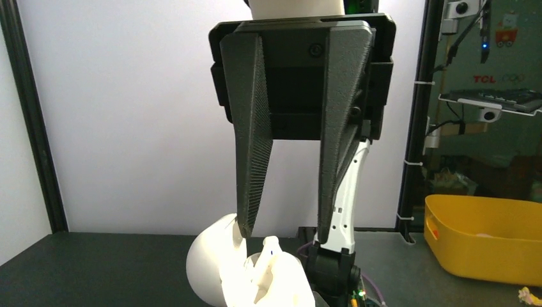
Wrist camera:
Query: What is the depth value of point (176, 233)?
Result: 33.0 in.
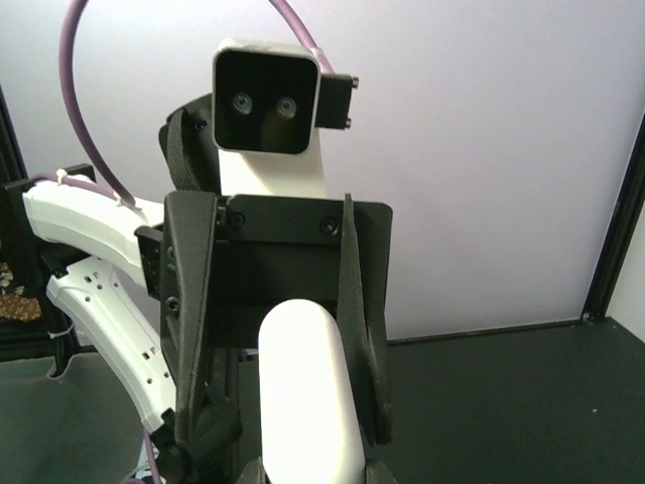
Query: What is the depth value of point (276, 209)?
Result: 7.1 in.
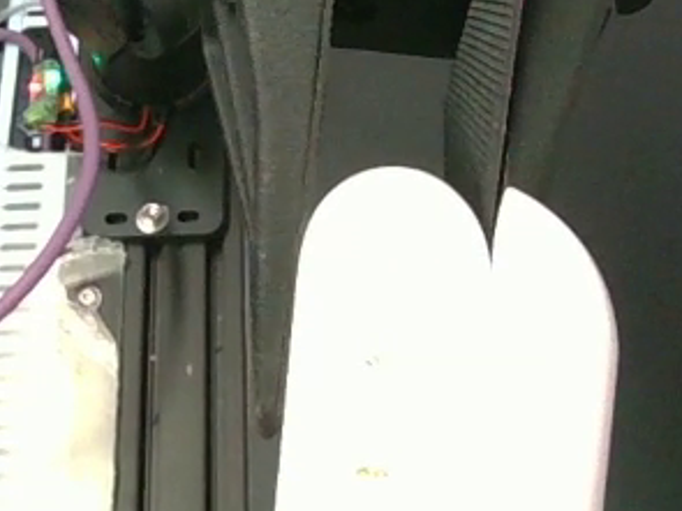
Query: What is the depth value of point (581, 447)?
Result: 4.5 in.
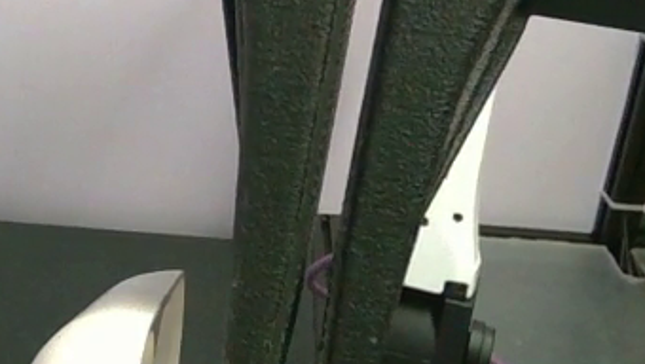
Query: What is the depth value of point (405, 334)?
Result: 18.2 in.
